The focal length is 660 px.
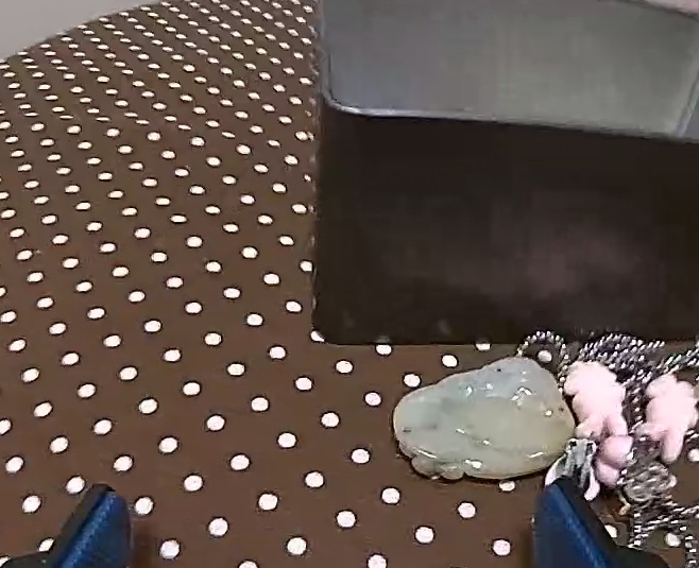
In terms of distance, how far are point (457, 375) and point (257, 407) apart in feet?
0.154

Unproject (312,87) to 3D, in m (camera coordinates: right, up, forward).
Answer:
(-0.014, 0.079, 0.256)

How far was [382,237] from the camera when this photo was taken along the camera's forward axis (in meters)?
0.141

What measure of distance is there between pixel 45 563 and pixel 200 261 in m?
0.110

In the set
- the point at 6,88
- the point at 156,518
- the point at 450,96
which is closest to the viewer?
the point at 156,518

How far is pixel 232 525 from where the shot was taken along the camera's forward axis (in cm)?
12.8

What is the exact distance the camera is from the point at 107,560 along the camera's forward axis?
97mm

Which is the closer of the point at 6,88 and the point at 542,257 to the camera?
the point at 542,257

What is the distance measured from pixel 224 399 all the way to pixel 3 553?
6.3 cm

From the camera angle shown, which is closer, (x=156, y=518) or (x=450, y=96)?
(x=156, y=518)

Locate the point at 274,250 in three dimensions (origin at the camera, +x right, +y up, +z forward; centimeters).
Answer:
(-2.1, 1.0, 18.8)

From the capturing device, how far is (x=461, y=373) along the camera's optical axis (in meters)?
0.151

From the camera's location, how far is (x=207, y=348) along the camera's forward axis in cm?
16.0

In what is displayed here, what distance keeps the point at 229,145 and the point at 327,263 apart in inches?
3.73

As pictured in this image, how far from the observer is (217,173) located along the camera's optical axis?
211 mm

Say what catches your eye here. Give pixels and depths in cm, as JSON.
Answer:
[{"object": "jade pendant", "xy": [483, 428], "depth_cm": 14.1}, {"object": "polka-dot table", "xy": [11, 260], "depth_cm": 17.8}]

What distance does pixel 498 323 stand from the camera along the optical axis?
6.41 inches

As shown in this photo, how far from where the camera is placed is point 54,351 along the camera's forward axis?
156mm
